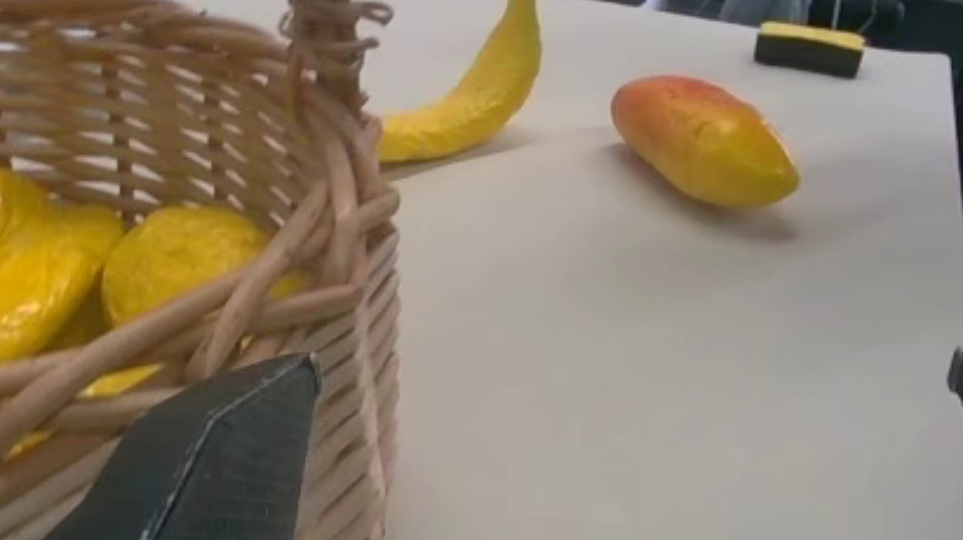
Which way across the photo must the mango near 703,137 be dragged so that it reaches the basket near 135,102? Answer right or left. Answer in JSON.
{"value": "left"}
I'm trying to figure out the layout here. Is the basket near 135,102 on the left or the right of the banana near 499,78 in the photo? Answer in JSON.
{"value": "left"}
With respect to the camera, is the basket near 135,102 moved farther or closer when it's brought to the mango near 703,137? Answer in JSON.
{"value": "farther"}
